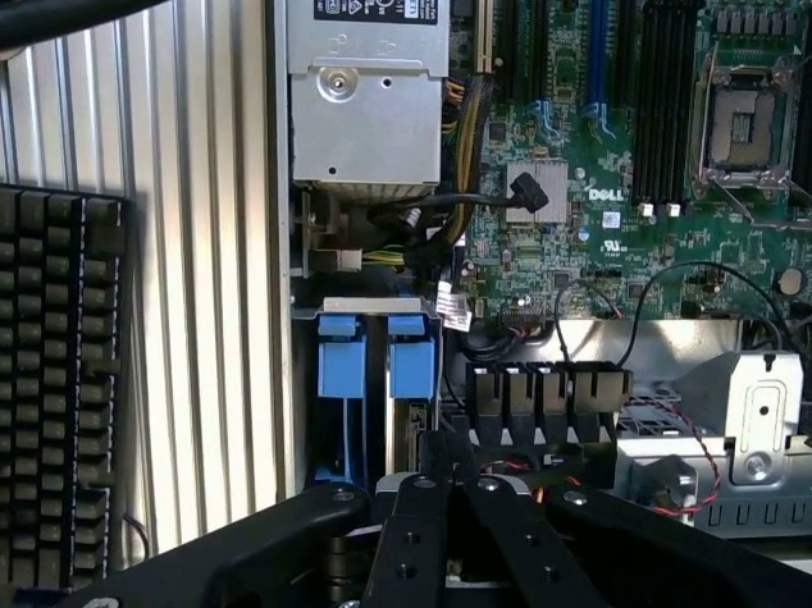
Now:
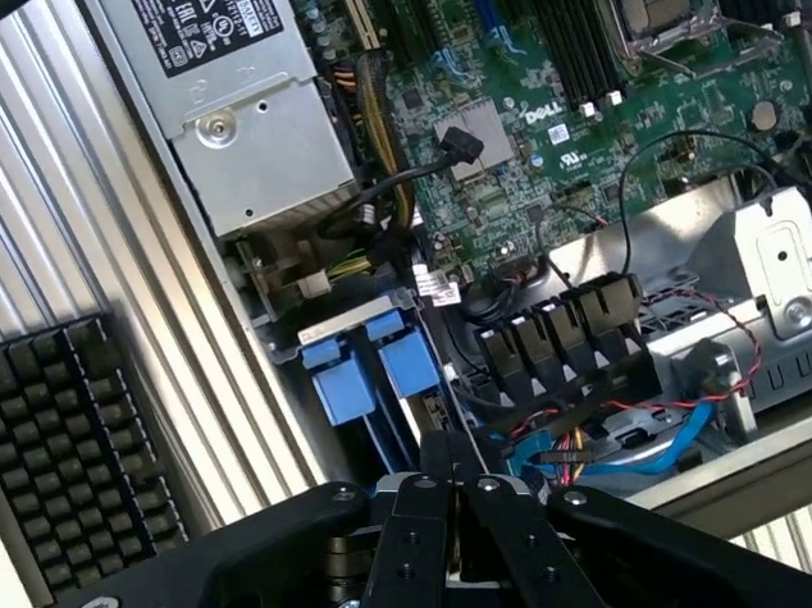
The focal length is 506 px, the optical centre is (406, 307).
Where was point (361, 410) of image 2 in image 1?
[350, 393]
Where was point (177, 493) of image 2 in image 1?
[120, 397]
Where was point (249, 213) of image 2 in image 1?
[332, 170]
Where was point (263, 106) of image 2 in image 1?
[387, 82]
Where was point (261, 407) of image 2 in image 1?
[235, 351]
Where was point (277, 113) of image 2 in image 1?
[397, 94]
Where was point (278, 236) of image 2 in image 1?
[334, 201]
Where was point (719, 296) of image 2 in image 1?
[694, 423]
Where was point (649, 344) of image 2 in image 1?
[619, 441]
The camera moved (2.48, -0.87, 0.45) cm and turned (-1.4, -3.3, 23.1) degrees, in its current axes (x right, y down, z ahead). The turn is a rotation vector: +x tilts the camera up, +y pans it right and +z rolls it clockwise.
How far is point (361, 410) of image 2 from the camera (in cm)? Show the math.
Match in image 1: (350, 393)
Lens distortion: small
With the camera's turn undone = (350, 393) rotated by (1.4, 3.3, -23.1) degrees = (414, 390)
Shift in x = 414 − 361 = 53 px
Pixels from centre = 414 − 406 = 8 px
Depth = (focal length × move right − pixels from centre × move ahead) ÷ shift = (506 × 2.48 − 8 × 0.45) ÷ 53 = (1254.88 − 3.6) ÷ 53 = 1251.28 ÷ 53 = 23.6 cm
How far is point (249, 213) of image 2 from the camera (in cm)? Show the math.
Match in image 1: (332, 170)
Lens distortion: small
With the camera's turn undone = (332, 170) rotated by (1.4, 3.3, -23.1) degrees = (310, 193)
Shift in x = 310 − 249 = 61 px
Pixels from centre = 310 − 406 = -96 px
Depth = (focal length × move right − pixels from centre × move ahead) ÷ shift = (506 × 2.48 − (-96) × 0.45) ÷ 61 = (1254.88 − (-43.2)) ÷ 61 = 1298.08 ÷ 61 = 21.3 cm
